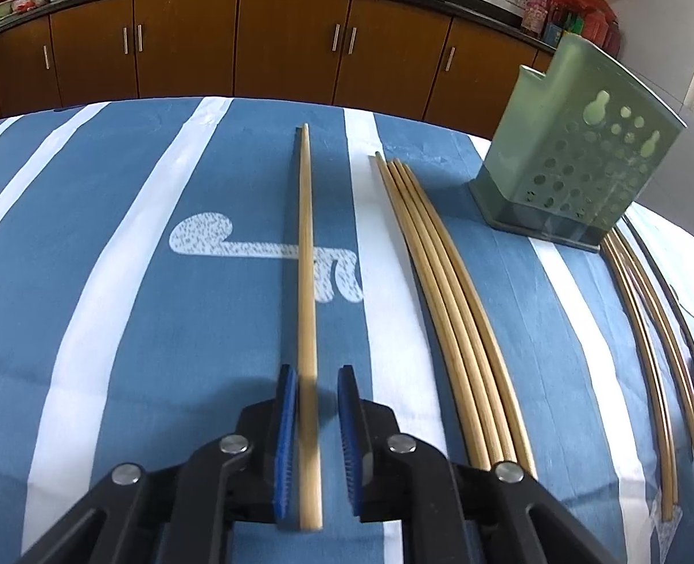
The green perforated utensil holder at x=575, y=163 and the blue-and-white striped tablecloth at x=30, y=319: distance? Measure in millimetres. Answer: Straight line: 320 millimetres.
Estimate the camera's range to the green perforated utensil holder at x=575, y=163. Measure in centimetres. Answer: Depth: 18.6 centimetres.
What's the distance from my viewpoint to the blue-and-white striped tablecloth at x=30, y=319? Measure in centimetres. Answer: Somewhere near 11.4 centimetres.
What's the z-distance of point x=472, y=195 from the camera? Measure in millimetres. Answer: I'd say 250 millimetres.
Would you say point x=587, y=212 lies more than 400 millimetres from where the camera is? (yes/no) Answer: no
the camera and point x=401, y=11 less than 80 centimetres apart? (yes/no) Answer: no
